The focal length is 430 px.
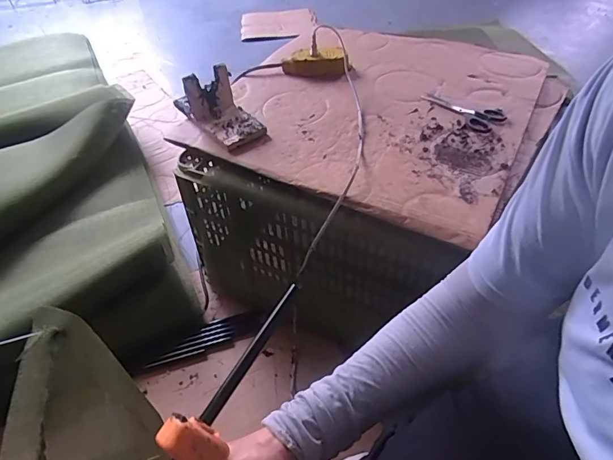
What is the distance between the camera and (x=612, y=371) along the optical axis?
0.268 m

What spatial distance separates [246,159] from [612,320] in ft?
1.781

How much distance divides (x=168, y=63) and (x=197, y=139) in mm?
1072

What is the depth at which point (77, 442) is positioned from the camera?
2.313ft

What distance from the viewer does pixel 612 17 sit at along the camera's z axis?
174.5 centimetres

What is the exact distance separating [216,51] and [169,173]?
2.500ft

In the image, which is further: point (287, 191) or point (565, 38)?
point (565, 38)

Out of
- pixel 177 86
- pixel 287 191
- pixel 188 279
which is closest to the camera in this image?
pixel 287 191

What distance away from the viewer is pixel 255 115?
790 mm

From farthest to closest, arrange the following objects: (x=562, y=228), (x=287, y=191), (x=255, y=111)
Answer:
1. (x=255, y=111)
2. (x=287, y=191)
3. (x=562, y=228)

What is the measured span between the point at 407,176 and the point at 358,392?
0.366m

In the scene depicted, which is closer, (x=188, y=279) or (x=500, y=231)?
(x=500, y=231)

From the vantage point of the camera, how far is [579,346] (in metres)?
0.300

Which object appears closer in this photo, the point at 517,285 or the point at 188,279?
the point at 517,285

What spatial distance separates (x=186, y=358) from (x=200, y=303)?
124 mm

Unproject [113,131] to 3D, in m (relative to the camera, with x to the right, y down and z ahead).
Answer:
(-0.517, -0.263, 1.161)

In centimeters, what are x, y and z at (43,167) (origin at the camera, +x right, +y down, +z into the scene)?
(-65.5, -15.6, 108.1)

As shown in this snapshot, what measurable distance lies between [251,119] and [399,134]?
259 mm

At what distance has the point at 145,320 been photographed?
0.863 m

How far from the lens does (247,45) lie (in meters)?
1.753

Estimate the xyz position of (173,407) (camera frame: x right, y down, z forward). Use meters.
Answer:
(-0.237, 0.316, 0.772)

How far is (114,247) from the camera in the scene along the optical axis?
0.903m

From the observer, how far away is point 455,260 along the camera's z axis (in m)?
0.580
